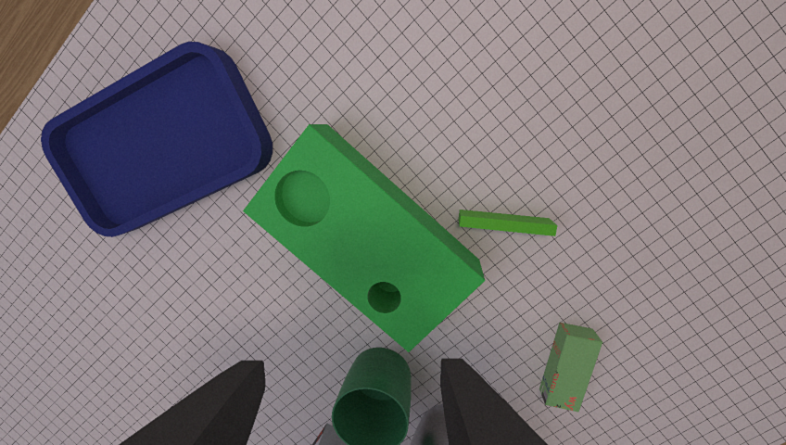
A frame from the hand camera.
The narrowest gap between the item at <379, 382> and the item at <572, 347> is 10.8cm.
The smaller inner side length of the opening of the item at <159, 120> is 8.8cm.
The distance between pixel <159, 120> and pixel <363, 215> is 18.6cm.
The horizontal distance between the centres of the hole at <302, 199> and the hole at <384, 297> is 9.1cm.
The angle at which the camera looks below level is 74 deg.
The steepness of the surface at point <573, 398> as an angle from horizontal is 0 deg.
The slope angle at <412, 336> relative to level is 0 deg.
